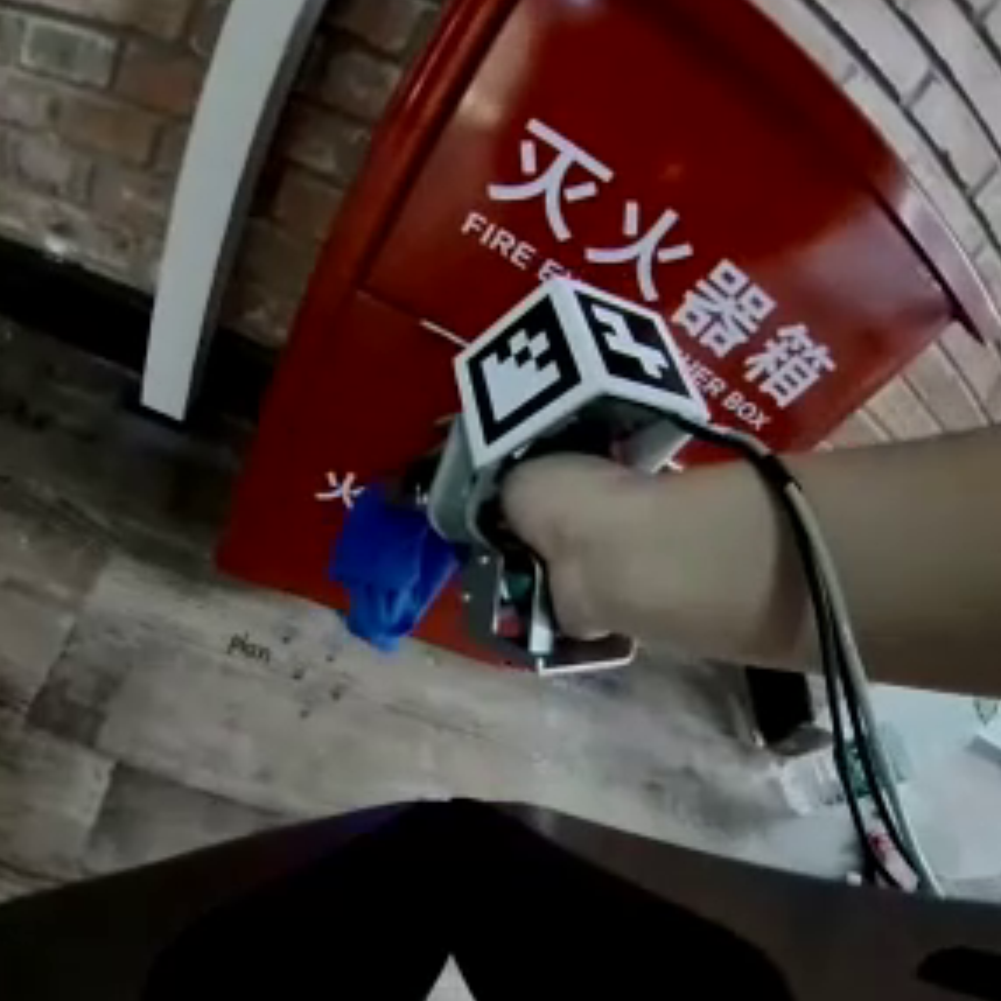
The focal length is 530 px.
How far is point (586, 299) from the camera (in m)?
0.208
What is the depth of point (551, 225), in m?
0.239
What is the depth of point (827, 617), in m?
0.133
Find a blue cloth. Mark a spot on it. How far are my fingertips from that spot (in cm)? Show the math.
Where the fingertips would meet: at (486, 793), depth: about 11.0 cm
Blue cloth: at (390, 554), depth: about 33.9 cm
Forward = object depth - fingertip depth = 33.9 - 11.0 = 22.9 cm
Right of the fingertips: about -4.7 cm
Down from the fingertips: about -5.1 cm
Straight-line distance = sqrt(forward^2 + right^2 + down^2) = sqrt(22.9^2 + (-4.7)^2 + (-5.1)^2) = 23.9 cm
